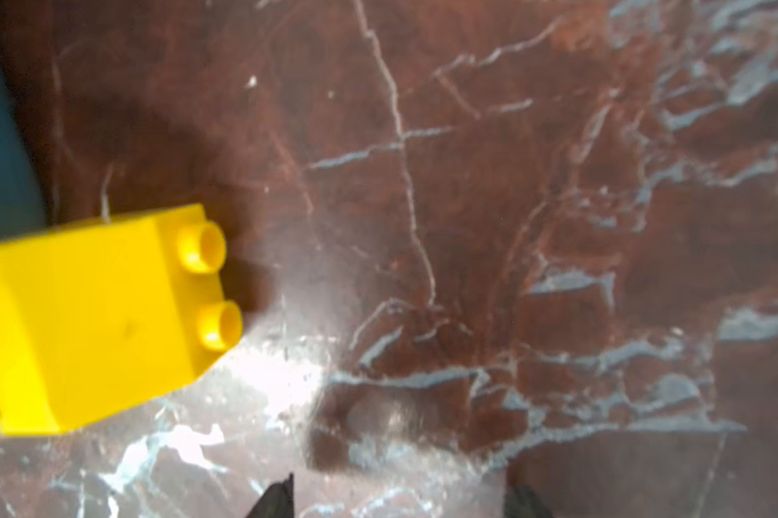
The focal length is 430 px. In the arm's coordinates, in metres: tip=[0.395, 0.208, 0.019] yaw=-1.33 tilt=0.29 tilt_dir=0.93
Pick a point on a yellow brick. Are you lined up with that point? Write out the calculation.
Yellow brick: pixel (96, 317)
Going straight down, the gripper lands at: (394, 477)
Offset right in the image ~ -0.048 m
Offset up in the image ~ 0.045 m
Image right, in the arm's axes = (cos(yaw), sin(yaw)) = (cos(-1.33), sin(-1.33)) = (0.238, -0.971)
Image up, in the arm's axes = (-sin(yaw), cos(yaw)) = (0.971, 0.238)
Move = offset right * image right + offset up * image up = -0.048 * (0.238, -0.971) + 0.045 * (0.971, 0.238) = (0.032, 0.057) m
Target = tip + move = (0.395, 0.208) + (0.032, 0.057) = (0.427, 0.265) m
Length of the move = sqrt(0.032**2 + 0.057**2) = 0.065 m
Lined up (within 0.02 m)? 0.065 >= 0.02, so no
